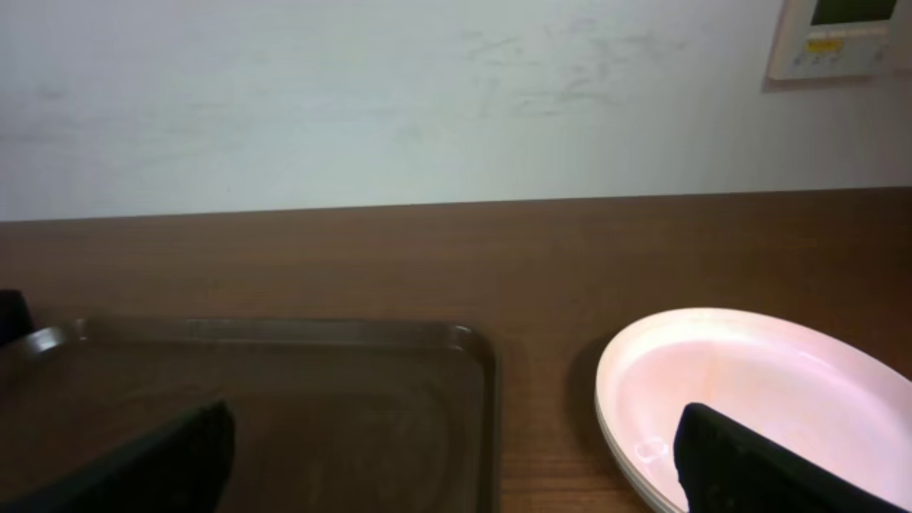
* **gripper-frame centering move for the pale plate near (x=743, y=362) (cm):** right: 21; down: 14
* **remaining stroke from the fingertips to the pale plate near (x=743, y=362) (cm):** 20
